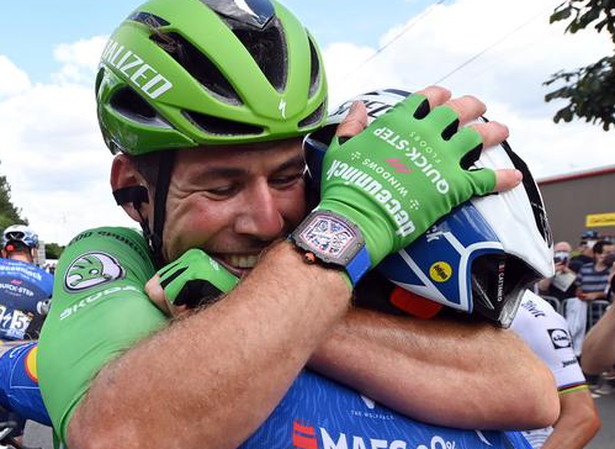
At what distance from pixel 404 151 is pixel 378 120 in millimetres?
87

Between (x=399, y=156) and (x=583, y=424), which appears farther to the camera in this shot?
(x=583, y=424)

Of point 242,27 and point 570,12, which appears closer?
point 242,27

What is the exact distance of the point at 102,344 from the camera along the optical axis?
930 mm

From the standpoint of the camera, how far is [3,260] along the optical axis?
542 cm

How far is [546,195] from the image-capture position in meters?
22.9

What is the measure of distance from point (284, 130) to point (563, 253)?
1222 cm

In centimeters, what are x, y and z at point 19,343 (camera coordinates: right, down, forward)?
(-73, 30, 154)

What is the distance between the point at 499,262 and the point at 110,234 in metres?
0.81

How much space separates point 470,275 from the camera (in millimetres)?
1064

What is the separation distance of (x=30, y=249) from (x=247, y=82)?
5.60 metres

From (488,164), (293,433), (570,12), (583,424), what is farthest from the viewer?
(570,12)

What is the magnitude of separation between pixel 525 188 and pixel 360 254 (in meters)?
0.44

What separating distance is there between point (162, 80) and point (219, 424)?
78 centimetres

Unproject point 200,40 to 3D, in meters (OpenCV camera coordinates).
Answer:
(-0.23, -0.39, 1.30)

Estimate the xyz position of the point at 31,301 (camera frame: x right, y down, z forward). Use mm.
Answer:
(-2347, 656, 5193)

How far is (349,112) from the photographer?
1276 mm

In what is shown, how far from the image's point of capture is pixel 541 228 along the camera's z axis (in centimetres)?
122

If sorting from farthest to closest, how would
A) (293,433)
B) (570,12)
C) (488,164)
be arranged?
(570,12)
(488,164)
(293,433)

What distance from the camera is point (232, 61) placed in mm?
1289

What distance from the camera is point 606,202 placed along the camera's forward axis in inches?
810

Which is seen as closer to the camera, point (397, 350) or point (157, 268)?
point (397, 350)

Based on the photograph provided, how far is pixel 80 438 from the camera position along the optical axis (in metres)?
0.85
